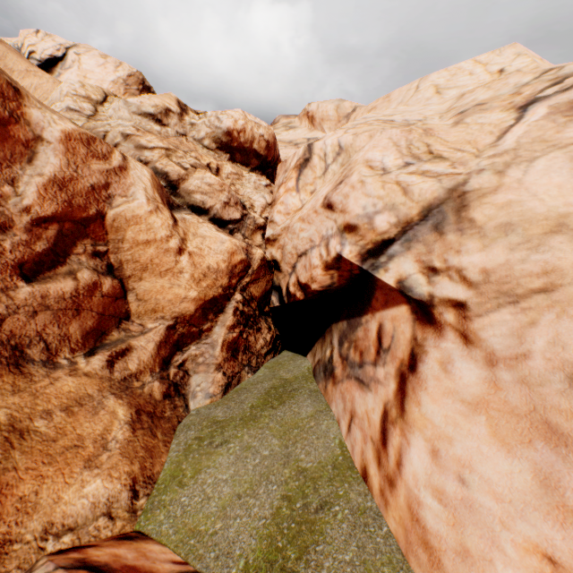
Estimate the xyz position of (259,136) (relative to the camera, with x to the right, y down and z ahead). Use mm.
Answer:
(-1153, -6334, 12102)

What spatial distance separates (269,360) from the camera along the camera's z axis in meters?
12.6

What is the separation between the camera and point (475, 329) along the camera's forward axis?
14.8ft

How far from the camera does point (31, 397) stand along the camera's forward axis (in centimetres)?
560

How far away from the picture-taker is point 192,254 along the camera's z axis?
8211 millimetres

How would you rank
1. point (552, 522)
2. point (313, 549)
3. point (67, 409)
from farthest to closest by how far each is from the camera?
point (67, 409), point (313, 549), point (552, 522)

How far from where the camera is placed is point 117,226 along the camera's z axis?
7.03 m

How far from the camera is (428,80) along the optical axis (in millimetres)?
13812

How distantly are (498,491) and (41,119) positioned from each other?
32.5ft

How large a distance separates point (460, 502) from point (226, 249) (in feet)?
25.2

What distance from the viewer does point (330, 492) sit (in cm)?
609

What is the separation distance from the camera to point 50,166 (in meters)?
5.95

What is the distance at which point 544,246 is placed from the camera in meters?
4.07

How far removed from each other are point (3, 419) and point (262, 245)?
859cm

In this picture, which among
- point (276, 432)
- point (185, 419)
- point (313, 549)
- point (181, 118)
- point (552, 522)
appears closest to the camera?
point (552, 522)

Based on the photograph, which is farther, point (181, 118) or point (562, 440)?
point (181, 118)

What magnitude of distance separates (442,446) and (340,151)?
27.2ft

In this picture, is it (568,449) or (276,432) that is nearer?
(568,449)

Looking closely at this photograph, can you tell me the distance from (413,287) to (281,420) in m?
5.33

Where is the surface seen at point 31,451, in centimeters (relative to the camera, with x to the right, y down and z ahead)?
(-456, 295, 512)

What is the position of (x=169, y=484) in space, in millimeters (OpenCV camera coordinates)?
(-2770, 4702, 6793)

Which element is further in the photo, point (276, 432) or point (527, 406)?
point (276, 432)

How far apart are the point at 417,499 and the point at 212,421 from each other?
5913 mm
